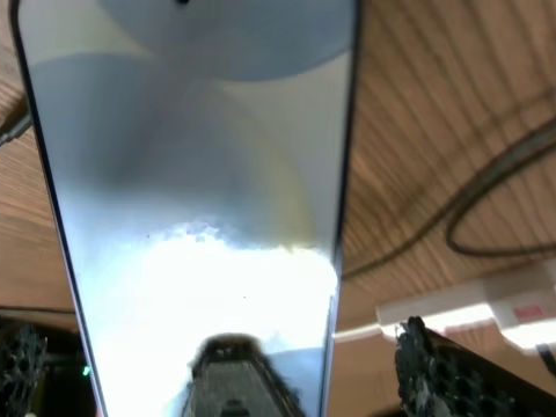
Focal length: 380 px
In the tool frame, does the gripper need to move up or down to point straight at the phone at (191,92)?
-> Up.
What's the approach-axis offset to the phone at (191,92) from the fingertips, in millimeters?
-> 15 mm.
